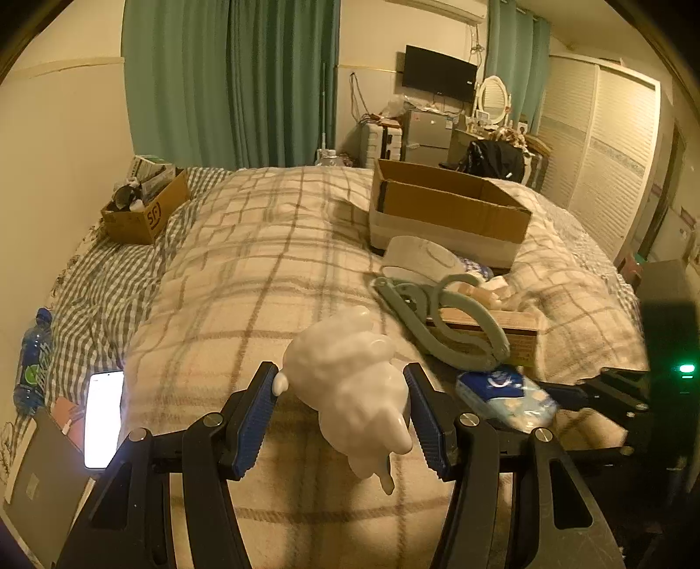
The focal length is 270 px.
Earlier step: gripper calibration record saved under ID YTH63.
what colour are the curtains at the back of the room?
They're a teal green.
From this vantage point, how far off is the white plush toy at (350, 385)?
9.9 cm
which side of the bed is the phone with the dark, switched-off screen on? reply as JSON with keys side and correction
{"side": "left", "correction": "the phone's screen is lit up bright white, not off"}
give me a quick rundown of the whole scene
It's a bedroom seen past a black gripper that has a soft-looking white object between its jaws. The bed below has a plaid blanket with boxes and assorted items on it. A dark screen, a white louvred wardrobe and other furniture are further back.
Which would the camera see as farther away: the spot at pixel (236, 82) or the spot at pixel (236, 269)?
The spot at pixel (236, 82)
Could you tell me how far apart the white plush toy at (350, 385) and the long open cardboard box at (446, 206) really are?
27.2 cm
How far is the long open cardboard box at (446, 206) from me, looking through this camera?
29.3 cm
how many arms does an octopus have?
An octopus has eight arms.
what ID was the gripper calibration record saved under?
ID YTH63
